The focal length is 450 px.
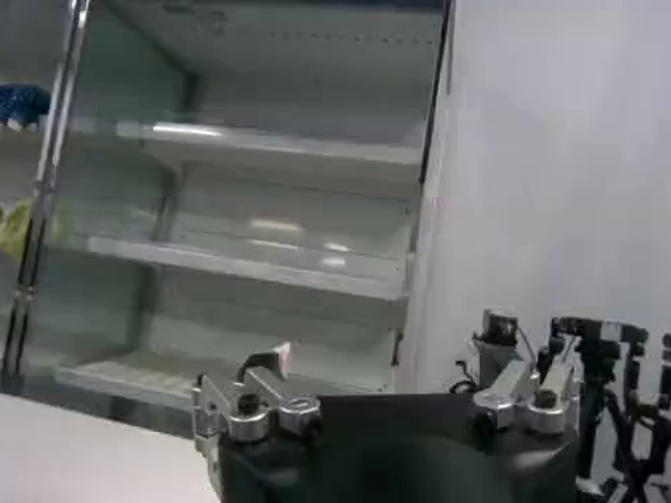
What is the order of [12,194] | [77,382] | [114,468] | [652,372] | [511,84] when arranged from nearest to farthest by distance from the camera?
1. [114,468]
2. [77,382]
3. [652,372]
4. [511,84]
5. [12,194]

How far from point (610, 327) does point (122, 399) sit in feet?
4.996

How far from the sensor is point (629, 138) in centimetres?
151.6

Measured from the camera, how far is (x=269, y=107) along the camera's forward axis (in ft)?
5.446

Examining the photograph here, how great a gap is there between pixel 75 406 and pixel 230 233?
2.307 ft

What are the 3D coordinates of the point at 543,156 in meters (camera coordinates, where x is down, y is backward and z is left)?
(-0.341, -1.572, -0.746)

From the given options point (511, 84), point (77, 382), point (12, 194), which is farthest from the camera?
point (12, 194)

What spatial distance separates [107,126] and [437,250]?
110.5 centimetres

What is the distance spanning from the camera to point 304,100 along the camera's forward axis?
64.29 inches

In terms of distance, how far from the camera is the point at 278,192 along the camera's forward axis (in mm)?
1603

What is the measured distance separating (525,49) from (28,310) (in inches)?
69.93

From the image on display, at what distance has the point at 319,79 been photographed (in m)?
1.608

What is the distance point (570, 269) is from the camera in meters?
1.522

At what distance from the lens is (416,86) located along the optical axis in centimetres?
152.1

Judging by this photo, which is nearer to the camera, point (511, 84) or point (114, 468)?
point (114, 468)

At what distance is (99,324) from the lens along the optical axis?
1.446 meters

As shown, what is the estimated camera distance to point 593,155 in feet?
5.045

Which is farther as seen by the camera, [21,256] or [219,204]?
[219,204]

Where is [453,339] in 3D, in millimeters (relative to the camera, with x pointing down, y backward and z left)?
(305, -1536, -408)

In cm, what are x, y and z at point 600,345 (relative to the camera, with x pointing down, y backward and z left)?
(23.9, -109.5, -67.7)

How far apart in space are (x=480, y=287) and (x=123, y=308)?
1.208m

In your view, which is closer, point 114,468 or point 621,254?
point 114,468

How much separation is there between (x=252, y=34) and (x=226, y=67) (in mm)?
271
